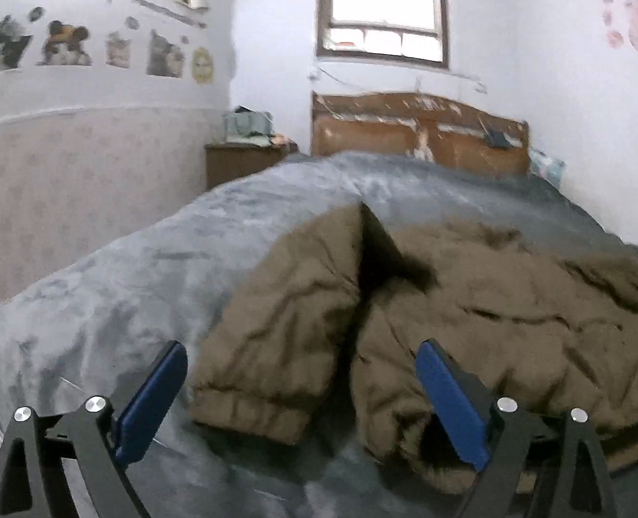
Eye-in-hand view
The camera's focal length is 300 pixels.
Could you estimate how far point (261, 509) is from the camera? 12.1 centimeters
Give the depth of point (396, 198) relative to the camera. 96.6 centimeters
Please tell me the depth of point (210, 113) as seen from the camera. 194.4 centimeters
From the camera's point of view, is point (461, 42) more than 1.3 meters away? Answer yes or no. yes
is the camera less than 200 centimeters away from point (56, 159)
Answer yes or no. yes
